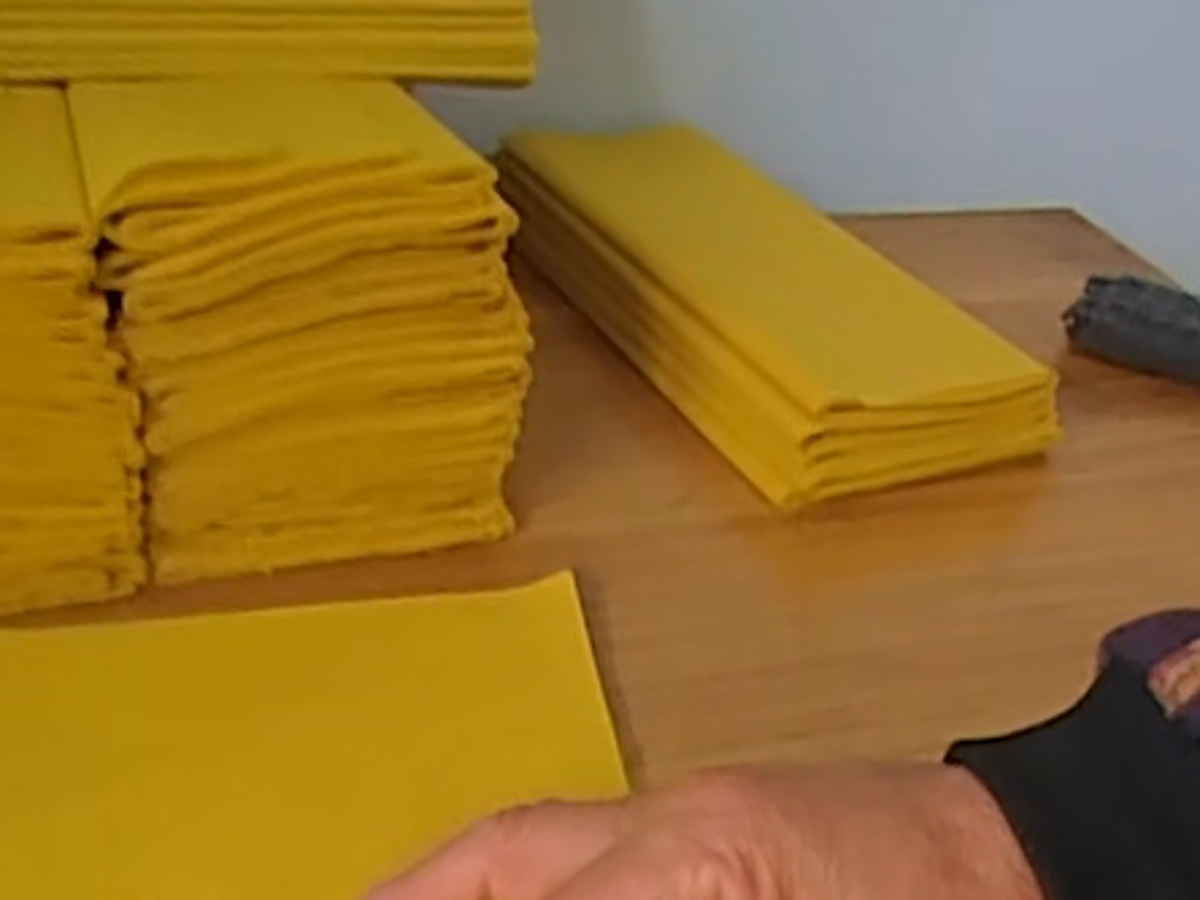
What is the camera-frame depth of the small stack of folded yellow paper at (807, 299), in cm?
69.7
